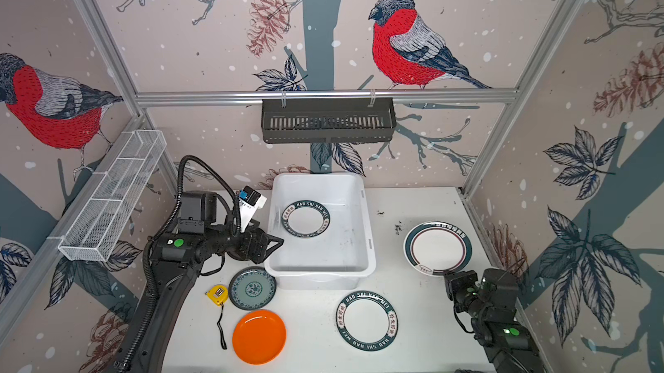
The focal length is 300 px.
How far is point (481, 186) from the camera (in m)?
1.181
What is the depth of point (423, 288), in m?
0.951
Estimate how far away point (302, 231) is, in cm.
108.5
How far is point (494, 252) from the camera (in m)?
1.100
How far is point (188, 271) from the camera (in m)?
0.485
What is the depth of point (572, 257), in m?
0.758
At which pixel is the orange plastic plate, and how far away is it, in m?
(259, 337), 0.848 m
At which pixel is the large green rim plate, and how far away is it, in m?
(367, 321), 0.895 m
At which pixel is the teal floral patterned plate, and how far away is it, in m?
(251, 288), 0.958 m
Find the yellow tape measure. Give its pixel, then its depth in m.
(220, 293), 0.928 m
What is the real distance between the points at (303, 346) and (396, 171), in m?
0.754
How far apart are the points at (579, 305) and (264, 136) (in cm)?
94.8
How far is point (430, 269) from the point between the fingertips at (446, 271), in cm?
4.1
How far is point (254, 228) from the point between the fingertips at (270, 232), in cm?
5.0
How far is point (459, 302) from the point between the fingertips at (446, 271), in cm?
12.4
